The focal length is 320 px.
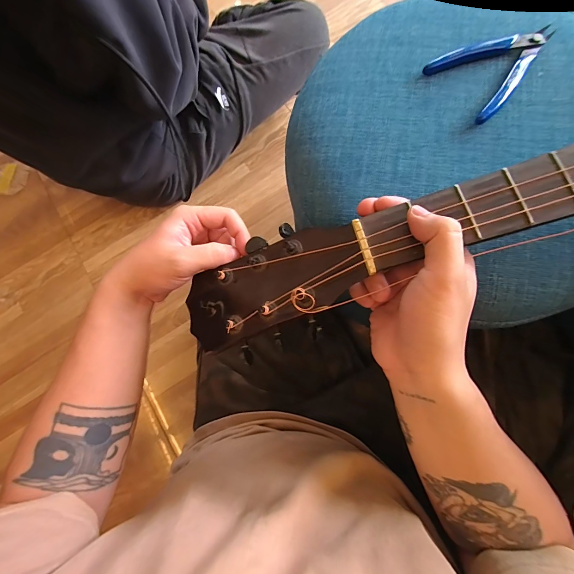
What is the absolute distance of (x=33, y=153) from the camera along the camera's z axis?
1.677 feet

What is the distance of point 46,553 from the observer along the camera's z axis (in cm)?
24.0

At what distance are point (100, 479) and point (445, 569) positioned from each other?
31.1 cm

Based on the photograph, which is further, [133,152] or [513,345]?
[133,152]

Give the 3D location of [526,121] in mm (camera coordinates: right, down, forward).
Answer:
(216, -149, 290)

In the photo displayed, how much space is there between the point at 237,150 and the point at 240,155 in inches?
0.55

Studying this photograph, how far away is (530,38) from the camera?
0.982 feet

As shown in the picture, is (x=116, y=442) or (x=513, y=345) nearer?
(x=116, y=442)

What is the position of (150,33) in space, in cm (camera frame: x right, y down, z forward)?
(-15.7, -29.2, 37.0)

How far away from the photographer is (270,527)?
0.244m

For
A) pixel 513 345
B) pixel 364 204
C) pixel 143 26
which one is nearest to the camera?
pixel 364 204

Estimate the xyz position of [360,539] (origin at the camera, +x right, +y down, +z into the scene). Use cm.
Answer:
(5.9, 20.2, 25.7)

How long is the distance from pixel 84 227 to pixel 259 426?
0.638 meters

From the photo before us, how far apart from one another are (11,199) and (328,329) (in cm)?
84.4

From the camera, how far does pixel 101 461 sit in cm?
31.6

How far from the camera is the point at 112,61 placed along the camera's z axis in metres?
0.350

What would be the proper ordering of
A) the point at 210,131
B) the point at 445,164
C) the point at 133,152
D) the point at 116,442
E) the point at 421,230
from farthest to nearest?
the point at 210,131
the point at 133,152
the point at 116,442
the point at 445,164
the point at 421,230

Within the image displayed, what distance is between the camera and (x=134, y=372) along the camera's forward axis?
334 mm

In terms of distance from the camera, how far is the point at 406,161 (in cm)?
29.3

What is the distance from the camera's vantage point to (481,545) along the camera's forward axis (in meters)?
0.280

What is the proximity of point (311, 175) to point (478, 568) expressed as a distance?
375mm

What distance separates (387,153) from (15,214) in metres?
0.898

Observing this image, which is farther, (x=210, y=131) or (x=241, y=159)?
(x=241, y=159)
